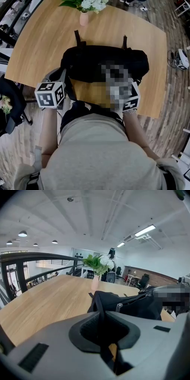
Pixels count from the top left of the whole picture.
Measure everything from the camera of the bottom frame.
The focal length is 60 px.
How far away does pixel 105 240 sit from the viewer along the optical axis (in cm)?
447.2

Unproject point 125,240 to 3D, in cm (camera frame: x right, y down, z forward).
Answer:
(179.4, -270.7, 256.7)

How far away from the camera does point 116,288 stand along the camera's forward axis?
607mm

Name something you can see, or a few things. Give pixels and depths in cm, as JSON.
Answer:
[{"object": "black strap", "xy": [98, 301], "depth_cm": 12.1}]

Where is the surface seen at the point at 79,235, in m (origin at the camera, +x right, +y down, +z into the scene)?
(-1.590, -4.566, 4.193)

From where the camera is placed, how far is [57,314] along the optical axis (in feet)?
0.684

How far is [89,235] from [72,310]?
624.3 cm

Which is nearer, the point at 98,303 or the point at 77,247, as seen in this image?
the point at 98,303

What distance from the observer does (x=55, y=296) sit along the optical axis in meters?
0.304

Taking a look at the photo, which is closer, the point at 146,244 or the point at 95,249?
the point at 146,244

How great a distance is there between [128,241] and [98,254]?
3.003 metres

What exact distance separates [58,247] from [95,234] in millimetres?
3661

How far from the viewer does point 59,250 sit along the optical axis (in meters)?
4.512

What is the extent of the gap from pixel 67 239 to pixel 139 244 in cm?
607.9

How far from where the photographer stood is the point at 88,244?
475.3 cm

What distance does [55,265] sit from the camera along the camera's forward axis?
439.8 cm

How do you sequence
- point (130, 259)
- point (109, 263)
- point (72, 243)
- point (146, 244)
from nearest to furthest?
point (109, 263) → point (146, 244) → point (130, 259) → point (72, 243)

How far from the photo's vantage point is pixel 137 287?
277.8 centimetres
